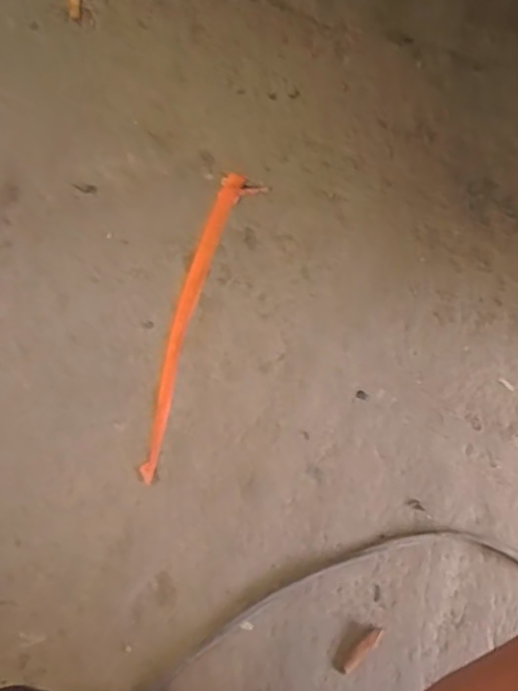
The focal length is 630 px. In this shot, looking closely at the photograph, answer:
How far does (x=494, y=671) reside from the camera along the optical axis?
0.253 meters

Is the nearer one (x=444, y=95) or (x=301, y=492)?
(x=301, y=492)

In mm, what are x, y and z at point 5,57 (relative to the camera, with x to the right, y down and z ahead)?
(-276, -315, 748)

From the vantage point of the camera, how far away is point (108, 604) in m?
0.616

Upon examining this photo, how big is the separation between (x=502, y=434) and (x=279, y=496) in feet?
0.765

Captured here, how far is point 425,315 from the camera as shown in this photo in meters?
0.640

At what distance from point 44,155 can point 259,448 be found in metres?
0.405

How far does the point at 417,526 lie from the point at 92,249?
0.439 m

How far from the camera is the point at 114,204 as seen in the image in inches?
27.76

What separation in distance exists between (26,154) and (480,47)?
51.2 centimetres

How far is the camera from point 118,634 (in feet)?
1.968

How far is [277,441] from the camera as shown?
627 mm

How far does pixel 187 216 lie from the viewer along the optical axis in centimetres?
68.8

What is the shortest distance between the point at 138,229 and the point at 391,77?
0.324 m

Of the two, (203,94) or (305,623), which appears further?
(203,94)

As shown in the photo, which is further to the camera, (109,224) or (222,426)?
(109,224)

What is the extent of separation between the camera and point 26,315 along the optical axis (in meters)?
0.681

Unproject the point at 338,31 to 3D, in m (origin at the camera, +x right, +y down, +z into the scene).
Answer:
(0.091, -0.345, 0.714)

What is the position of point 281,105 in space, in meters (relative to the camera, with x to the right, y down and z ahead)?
(0.027, -0.263, 0.714)

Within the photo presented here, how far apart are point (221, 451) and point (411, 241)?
0.967 ft

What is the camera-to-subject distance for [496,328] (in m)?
0.633
